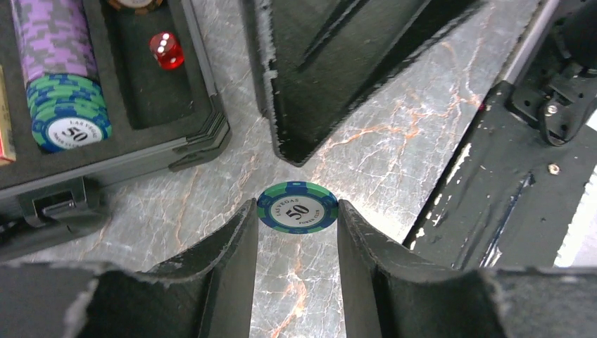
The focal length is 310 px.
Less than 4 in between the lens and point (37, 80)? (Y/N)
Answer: N.
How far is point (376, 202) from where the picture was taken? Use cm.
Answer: 25.6 cm.
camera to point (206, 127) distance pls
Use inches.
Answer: 7.4 in.
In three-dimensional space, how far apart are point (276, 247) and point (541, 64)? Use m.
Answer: 0.302 m.
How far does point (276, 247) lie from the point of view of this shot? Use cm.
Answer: 24.1 cm.
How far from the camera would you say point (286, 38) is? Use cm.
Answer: 8.2 cm.
